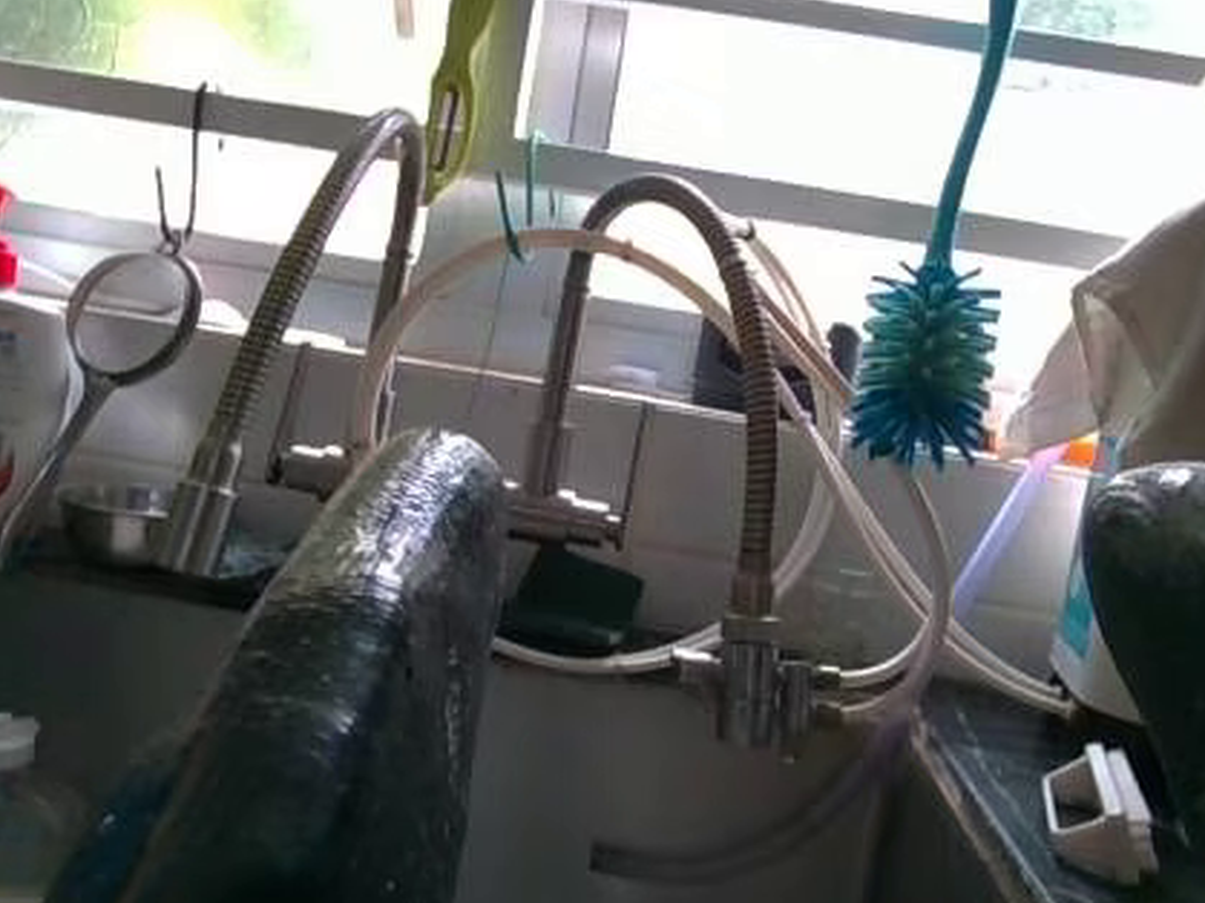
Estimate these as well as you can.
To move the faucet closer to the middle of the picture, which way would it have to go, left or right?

Right.

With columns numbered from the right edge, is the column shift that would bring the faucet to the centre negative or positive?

Negative.

